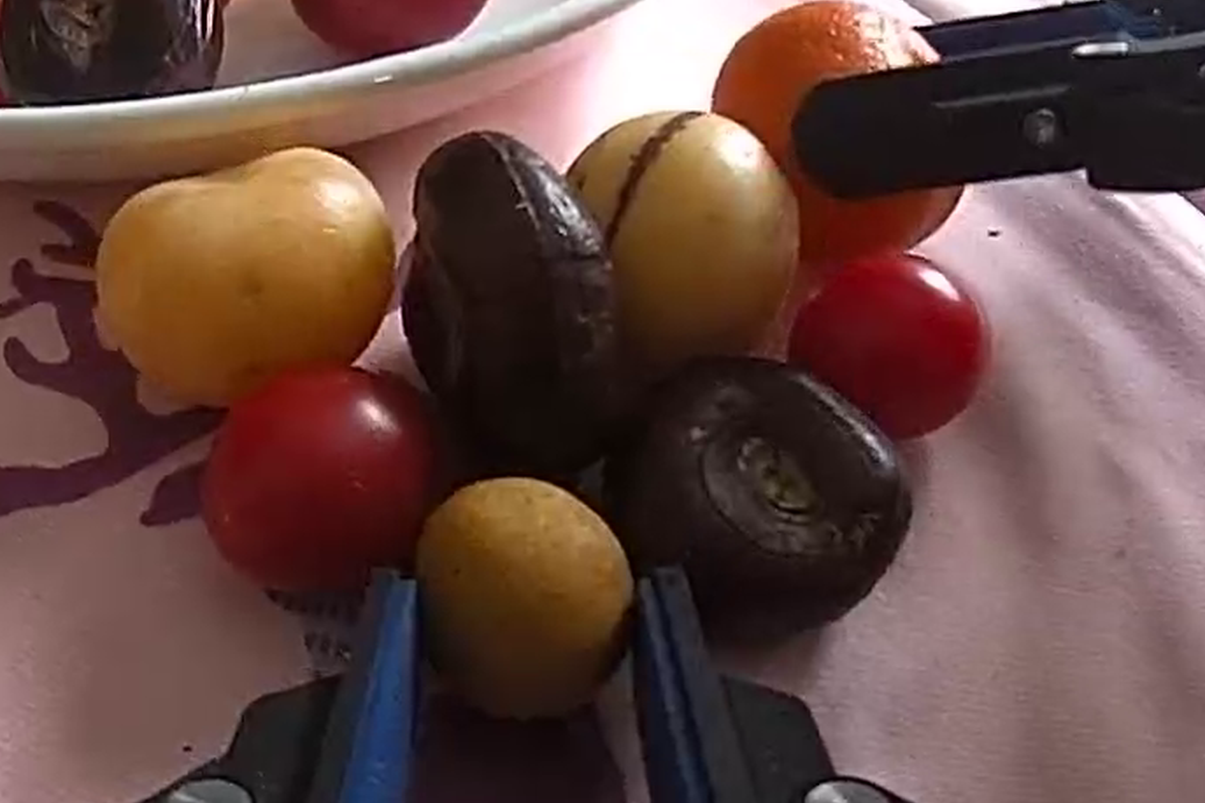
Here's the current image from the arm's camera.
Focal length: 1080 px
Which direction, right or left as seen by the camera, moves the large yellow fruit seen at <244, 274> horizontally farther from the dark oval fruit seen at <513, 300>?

left

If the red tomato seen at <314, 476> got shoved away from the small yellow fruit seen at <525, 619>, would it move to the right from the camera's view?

no

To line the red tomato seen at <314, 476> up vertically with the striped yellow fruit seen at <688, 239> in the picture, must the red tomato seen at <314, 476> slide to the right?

yes

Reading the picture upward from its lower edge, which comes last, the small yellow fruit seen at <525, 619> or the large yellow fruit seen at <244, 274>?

the large yellow fruit

